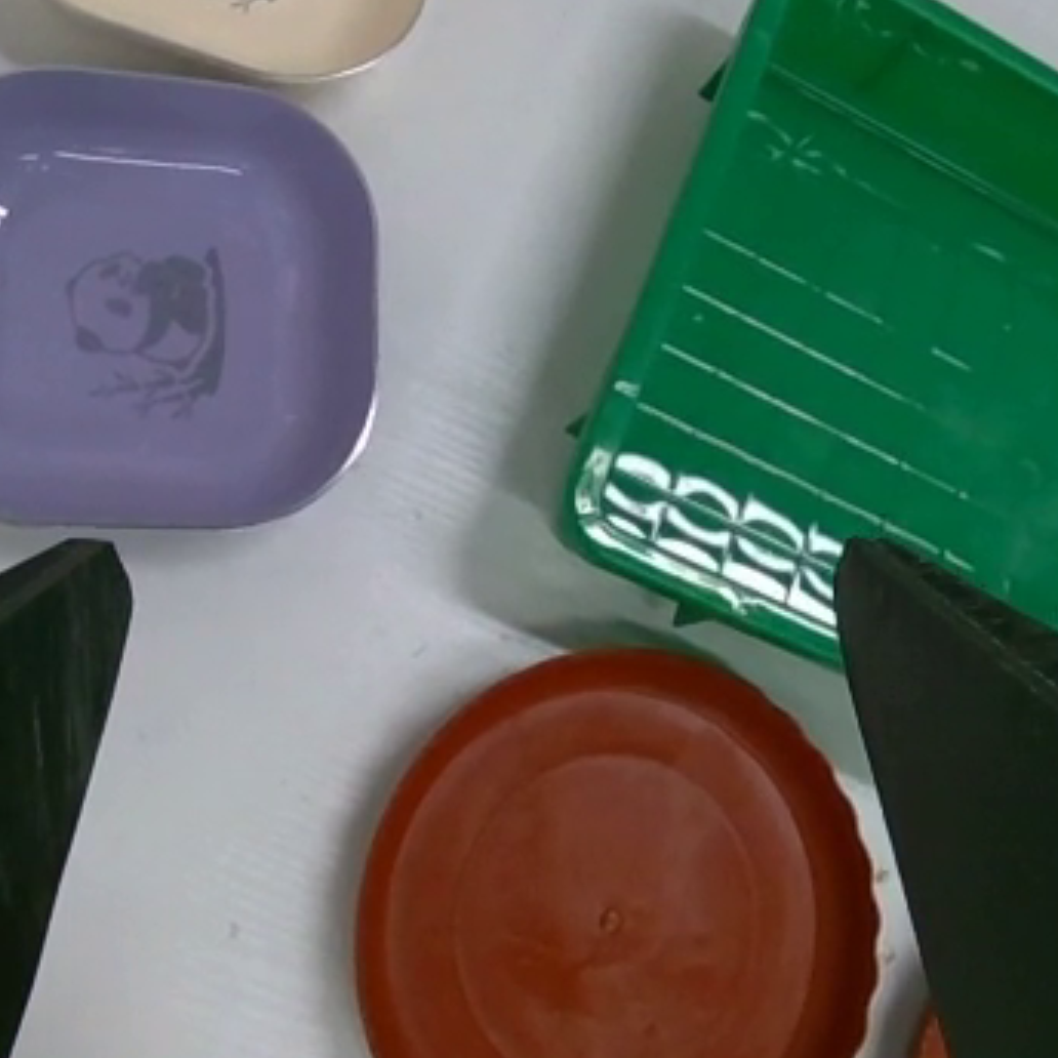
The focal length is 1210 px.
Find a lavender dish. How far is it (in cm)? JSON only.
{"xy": [127, 269], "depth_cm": 39.0}
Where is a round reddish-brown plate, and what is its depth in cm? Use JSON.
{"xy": [619, 908], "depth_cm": 38.6}
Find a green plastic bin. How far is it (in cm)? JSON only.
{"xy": [961, 315], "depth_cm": 47.8}
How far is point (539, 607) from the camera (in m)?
0.404
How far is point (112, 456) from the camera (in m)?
0.375
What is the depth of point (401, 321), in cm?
41.5
